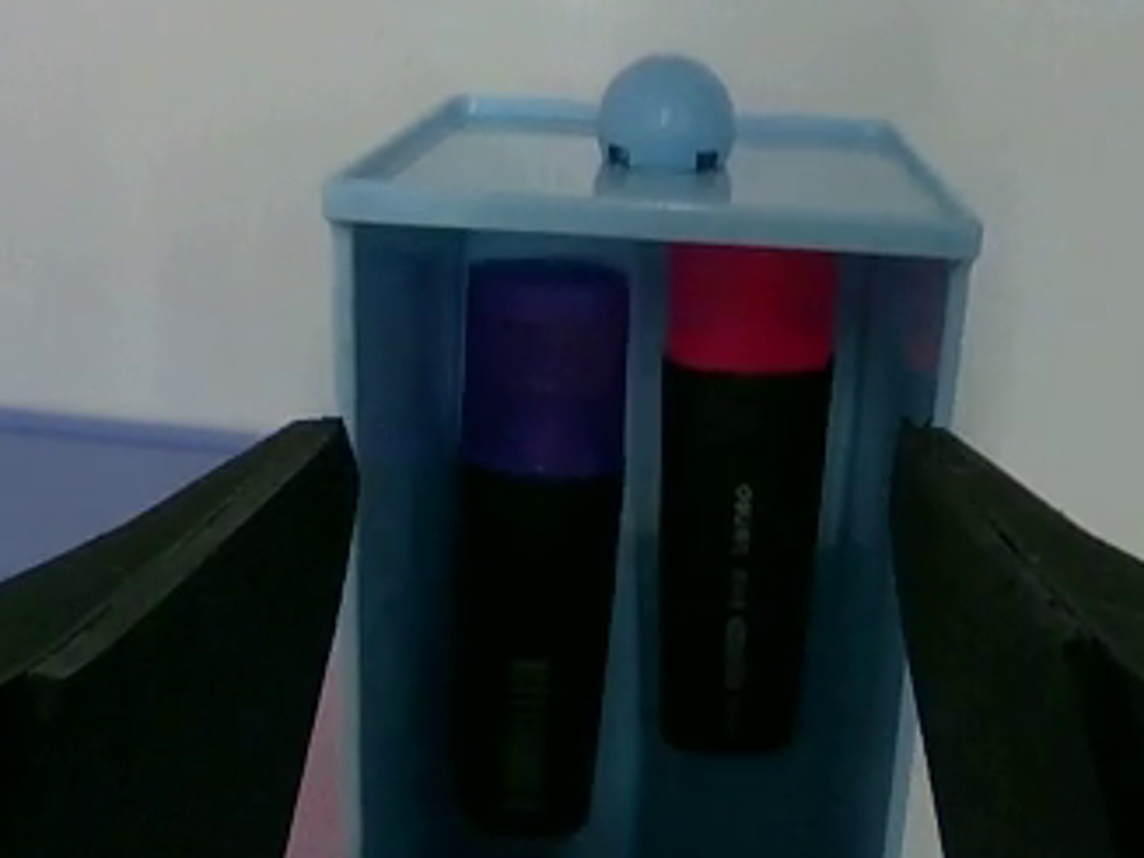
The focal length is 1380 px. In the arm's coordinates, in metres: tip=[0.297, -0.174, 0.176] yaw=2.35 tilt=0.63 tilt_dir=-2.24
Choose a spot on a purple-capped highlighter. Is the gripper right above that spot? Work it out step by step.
Purple-capped highlighter: pixel (544, 320)
Where the gripper would land: (661, 310)
Offset right in the picture ~ -0.019 m
Offset up in the picture ~ -0.002 m
Picture right, in the arm's axes = (cos(yaw), sin(yaw)) = (cos(2.35), sin(2.35)) = (-0.703, 0.711)
Picture up, in the arm's axes = (-sin(yaw), cos(yaw)) = (-0.711, -0.703)
Move = offset right * picture right + offset up * picture up = -0.019 * (-0.703, 0.711) + (-0.002) * (-0.711, -0.703) = (0.015, -0.012) m
Goal = tip + move = (0.297, -0.174) + (0.015, -0.012) = (0.312, -0.186) m
Length of the move = sqrt(0.015**2 + (-0.012)**2) = 0.019 m
Lined up (within 0.02 m)? 0.019 < 0.02, so yes
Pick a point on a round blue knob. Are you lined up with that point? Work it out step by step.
Round blue knob: pixel (669, 113)
Where the gripper would land: (661, 310)
Offset right in the picture ~ 0.003 m
Offset up in the picture ~ 0.032 m
Picture right, in the arm's axes = (cos(yaw), sin(yaw)) = (cos(2.35), sin(2.35)) = (-0.703, 0.711)
Picture up, in the arm's axes = (-sin(yaw), cos(yaw)) = (-0.711, -0.703)
Move = offset right * picture right + offset up * picture up = 0.003 * (-0.703, 0.711) + 0.032 * (-0.711, -0.703) = (-0.025, -0.020) m
Goal = tip + move = (0.297, -0.174) + (-0.025, -0.020) = (0.272, -0.194) m
Length of the move = sqrt((-0.025)**2 + (-0.020)**2) = 0.032 m
Lined up (within 0.02 m)? 0.032 >= 0.02, so no
